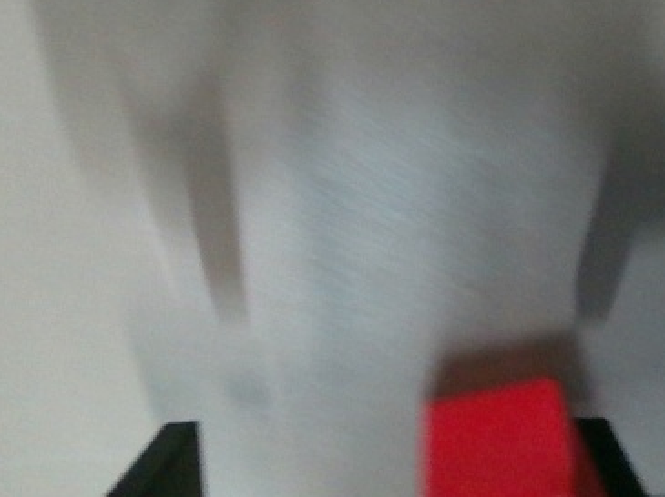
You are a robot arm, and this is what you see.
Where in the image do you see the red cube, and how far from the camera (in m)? [507, 492], 0.161 meters
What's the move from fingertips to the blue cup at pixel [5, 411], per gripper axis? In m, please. There isn't a blue cup in this view.
